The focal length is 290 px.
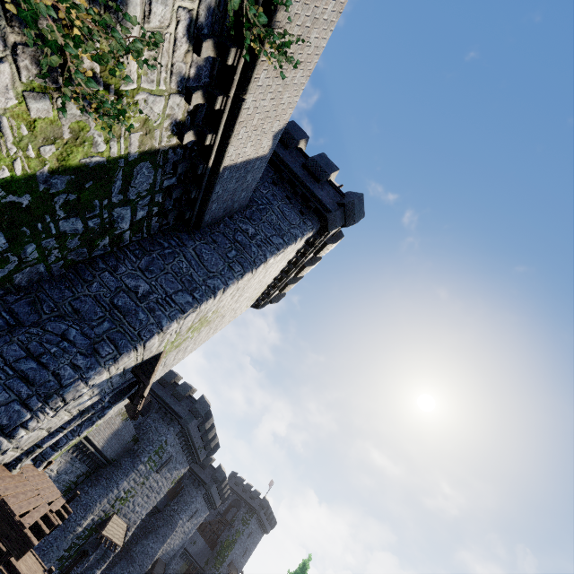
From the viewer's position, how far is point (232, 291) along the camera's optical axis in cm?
1157

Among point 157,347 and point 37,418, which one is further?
point 157,347

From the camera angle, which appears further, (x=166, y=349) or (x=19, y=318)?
(x=166, y=349)

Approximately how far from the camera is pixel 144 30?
433cm

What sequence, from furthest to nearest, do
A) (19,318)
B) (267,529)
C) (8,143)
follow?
(267,529) > (19,318) > (8,143)

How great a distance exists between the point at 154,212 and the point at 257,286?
7.49 meters

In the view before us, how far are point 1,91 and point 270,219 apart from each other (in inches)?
373

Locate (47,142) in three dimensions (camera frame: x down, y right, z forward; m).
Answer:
(-2.55, -4.21, 5.05)

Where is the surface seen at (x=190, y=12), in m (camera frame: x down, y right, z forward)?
(-4.82, -1.69, 5.03)

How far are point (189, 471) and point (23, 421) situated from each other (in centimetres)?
4509

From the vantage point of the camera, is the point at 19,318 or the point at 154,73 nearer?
the point at 154,73

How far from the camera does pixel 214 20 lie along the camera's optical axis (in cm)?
545

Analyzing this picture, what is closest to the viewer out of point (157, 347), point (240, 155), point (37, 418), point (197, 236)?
point (37, 418)

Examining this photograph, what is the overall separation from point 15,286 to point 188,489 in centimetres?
4581

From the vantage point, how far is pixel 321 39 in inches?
285

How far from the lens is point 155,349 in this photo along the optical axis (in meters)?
9.82

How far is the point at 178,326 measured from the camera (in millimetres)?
9539

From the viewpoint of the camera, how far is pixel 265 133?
8844 millimetres

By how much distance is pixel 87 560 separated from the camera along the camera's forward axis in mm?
25797

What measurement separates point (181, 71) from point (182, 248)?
5550 mm

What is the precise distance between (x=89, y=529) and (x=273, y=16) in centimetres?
3596

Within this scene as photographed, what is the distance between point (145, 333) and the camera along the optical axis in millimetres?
8398

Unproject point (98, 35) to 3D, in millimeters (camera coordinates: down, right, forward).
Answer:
(-3527, -2647, 4023)
